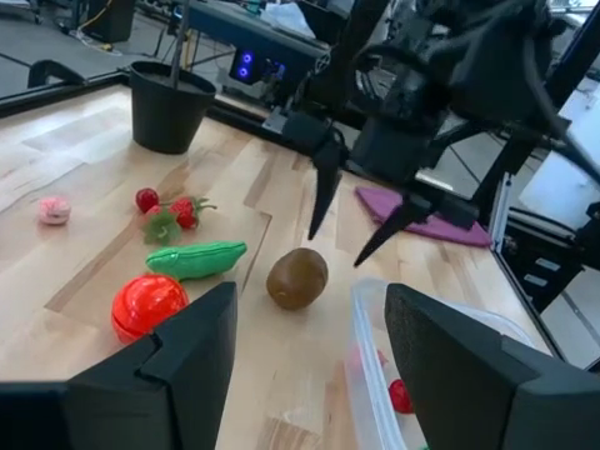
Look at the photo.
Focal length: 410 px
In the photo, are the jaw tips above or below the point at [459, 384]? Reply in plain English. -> The jaw tips appear above the point at [459, 384] in the photo.
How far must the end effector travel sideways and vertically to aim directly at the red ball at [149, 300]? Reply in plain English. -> 9.9 cm to the left and 8.7 cm down in the gripper's frame.
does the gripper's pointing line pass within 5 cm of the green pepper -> nope
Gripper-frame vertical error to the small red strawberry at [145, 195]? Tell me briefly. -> It's 5.7 cm down.
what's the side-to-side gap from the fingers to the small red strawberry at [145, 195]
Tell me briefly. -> Something like 15.0 cm to the left.
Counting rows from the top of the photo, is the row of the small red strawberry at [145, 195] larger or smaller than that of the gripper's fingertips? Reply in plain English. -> The row number is smaller for the small red strawberry at [145, 195].
